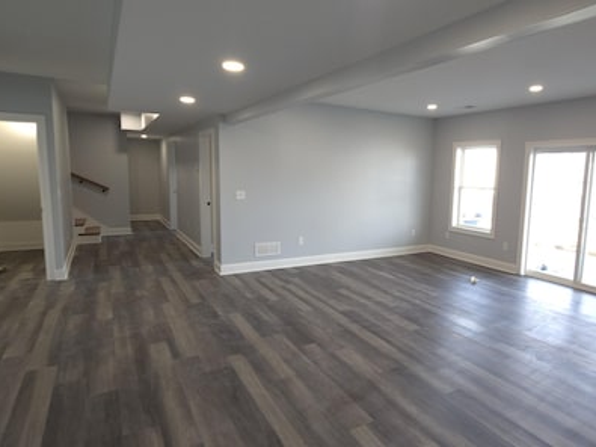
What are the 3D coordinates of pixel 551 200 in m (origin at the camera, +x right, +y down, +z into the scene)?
(3.64, -0.34, 5.31)

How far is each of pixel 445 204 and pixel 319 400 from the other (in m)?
5.27

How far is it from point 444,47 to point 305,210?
4250mm

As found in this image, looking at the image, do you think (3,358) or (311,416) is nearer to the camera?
(311,416)

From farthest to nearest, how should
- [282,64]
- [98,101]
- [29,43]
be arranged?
[98,101] → [29,43] → [282,64]

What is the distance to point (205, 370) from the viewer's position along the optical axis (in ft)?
10.2

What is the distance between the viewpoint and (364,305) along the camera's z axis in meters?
4.41

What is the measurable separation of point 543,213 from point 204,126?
535 centimetres

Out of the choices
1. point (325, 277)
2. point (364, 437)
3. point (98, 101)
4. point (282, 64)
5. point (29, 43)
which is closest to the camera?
point (364, 437)

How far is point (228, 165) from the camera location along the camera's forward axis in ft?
19.0

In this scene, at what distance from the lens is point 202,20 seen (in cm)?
228

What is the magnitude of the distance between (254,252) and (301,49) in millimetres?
3784

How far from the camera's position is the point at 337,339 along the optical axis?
356 centimetres

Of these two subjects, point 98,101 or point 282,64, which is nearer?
point 282,64

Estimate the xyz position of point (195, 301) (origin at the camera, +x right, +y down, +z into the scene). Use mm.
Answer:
(-1115, 874, 4746)

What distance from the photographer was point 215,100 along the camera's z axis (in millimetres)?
4660

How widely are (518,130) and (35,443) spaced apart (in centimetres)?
616

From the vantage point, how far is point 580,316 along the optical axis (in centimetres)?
390

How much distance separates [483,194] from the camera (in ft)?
20.6

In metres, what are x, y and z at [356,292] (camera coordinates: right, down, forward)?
(0.75, 0.85, 4.91)

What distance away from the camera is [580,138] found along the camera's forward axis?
4758mm

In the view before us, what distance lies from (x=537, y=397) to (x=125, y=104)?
17.1 ft

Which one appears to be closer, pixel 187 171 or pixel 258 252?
pixel 258 252
